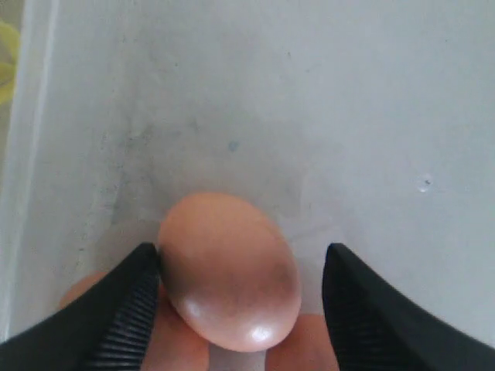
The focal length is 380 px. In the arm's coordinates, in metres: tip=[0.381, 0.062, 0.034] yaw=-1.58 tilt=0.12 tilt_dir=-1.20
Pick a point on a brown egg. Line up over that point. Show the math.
Brown egg: at (228, 272)
Going straight down, the gripper lands at: (244, 270)
Error right in the image: about -0.006 m
Error up in the image: about 0.005 m
Image right, in the arm's axes = (cos(yaw), sin(yaw)) = (cos(-1.58), sin(-1.58)) = (-0.009, -1.000)
Image up, in the arm's axes = (-sin(yaw), cos(yaw)) = (1.000, -0.009)
Move = error right * image right + error up * image up = -0.006 * (-0.009, -1.000) + 0.005 * (1.000, -0.009) = (0.005, 0.006) m
New position = tip + move = (0.381, 0.062) + (0.005, 0.006) = (0.386, 0.068) m
Length of the move = sqrt(0.005^2 + 0.006^2) = 0.008 m
Already lined up (within 0.02 m)? 0.008 < 0.02, so yes
